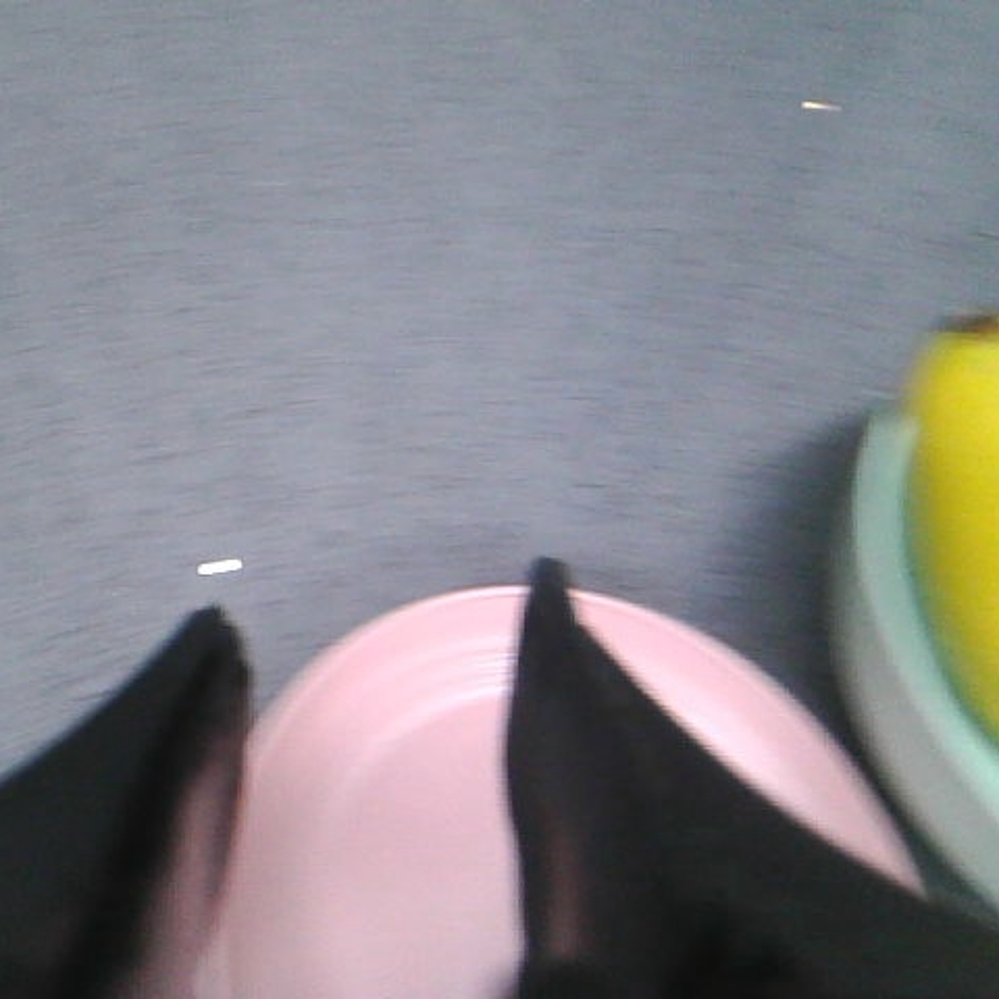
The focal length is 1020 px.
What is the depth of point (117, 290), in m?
0.414
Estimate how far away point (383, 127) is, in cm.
47.4
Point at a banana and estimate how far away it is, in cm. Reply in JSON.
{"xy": [981, 400], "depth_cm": 27.3}
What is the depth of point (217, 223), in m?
0.436
